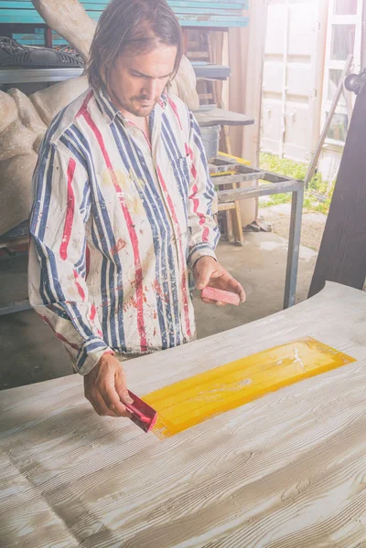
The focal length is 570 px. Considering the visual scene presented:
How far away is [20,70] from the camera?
3.37 meters

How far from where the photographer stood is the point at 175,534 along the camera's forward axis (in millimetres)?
1119

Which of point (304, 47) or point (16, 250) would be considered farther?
point (304, 47)

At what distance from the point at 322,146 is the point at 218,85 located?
1983 mm

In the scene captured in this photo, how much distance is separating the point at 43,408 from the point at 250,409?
541mm

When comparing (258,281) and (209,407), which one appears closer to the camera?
(209,407)

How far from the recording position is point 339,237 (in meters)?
3.19

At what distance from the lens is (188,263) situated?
1.87m

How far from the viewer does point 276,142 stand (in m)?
7.88

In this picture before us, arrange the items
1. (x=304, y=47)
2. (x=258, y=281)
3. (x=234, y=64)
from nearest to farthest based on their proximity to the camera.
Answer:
(x=258, y=281), (x=234, y=64), (x=304, y=47)

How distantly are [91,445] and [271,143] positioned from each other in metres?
7.15

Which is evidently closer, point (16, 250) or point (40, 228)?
point (40, 228)

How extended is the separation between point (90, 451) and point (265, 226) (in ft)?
15.4

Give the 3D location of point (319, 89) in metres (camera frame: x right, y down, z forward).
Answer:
(1.64, -2.22, 6.88)

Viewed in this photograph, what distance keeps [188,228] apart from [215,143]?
194 centimetres

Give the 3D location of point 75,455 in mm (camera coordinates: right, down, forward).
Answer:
(-250, 422, 1334)

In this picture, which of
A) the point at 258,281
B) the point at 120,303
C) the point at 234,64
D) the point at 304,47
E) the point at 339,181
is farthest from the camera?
the point at 304,47

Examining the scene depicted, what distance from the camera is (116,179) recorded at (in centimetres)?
157

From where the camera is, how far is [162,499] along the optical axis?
3.97 ft

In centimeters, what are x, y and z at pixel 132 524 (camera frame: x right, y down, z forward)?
(-10, 50, 114)

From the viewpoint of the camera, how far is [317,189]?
6980 millimetres

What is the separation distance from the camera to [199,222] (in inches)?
75.0

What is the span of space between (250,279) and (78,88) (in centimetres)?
215
